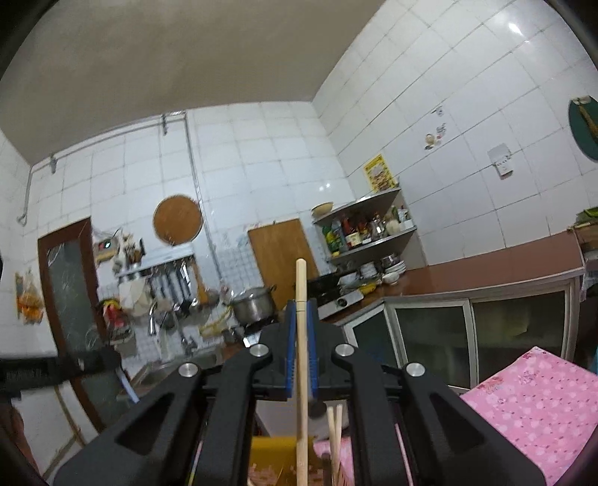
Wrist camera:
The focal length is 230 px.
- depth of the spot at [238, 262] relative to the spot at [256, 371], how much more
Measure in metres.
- Approx. 1.5 m
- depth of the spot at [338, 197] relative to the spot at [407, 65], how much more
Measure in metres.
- Approx. 0.9 m
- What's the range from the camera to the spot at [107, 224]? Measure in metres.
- Approx. 1.2 m
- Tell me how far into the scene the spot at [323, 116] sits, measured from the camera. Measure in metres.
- Approx. 2.2 m
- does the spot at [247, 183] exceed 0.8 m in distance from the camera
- Yep
